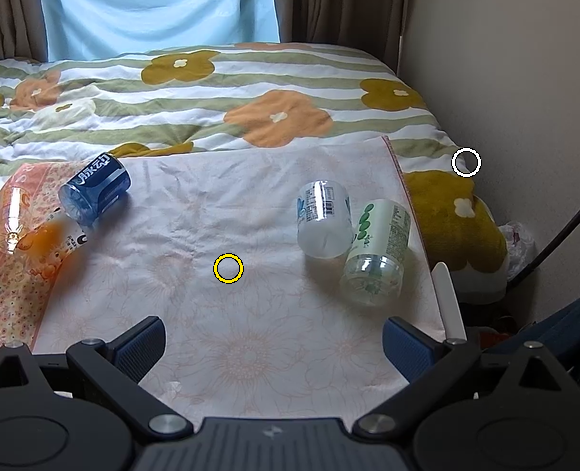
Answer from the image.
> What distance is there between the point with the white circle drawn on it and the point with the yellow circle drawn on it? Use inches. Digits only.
37.7
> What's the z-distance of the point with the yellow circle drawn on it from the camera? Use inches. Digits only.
15.6
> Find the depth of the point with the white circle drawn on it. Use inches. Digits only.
41.2
